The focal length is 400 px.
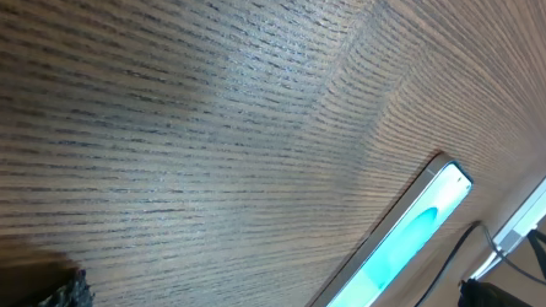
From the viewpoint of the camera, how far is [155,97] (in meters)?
0.082

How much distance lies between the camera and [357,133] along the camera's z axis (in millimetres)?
141

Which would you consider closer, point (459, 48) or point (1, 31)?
point (1, 31)

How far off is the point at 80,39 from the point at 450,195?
217 mm

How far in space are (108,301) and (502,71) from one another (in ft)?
0.648

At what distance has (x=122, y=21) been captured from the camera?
0.228 feet

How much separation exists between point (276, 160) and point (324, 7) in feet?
0.149

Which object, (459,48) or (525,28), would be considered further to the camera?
(525,28)

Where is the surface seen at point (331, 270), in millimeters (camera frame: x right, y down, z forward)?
(31, 61, 205)

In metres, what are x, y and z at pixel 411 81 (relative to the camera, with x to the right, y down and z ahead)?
(0.050, -0.026, 0.143)

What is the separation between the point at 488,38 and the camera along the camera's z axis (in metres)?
0.163

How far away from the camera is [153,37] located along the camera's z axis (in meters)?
0.075

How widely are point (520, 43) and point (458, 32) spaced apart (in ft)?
0.226

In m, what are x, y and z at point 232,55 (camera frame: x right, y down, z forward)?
(-0.009, -0.021, 0.088)

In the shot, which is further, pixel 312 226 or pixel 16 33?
pixel 312 226

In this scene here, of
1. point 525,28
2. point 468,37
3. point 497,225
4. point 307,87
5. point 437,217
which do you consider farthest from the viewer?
point 497,225

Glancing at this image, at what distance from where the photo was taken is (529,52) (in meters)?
0.203

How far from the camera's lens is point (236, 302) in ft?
0.520

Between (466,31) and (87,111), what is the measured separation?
0.135 m

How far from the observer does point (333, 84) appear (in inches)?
4.56

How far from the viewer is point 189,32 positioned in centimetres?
7.9

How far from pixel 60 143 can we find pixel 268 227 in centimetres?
8.0

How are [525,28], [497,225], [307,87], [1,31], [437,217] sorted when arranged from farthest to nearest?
1. [497,225]
2. [437,217]
3. [525,28]
4. [307,87]
5. [1,31]
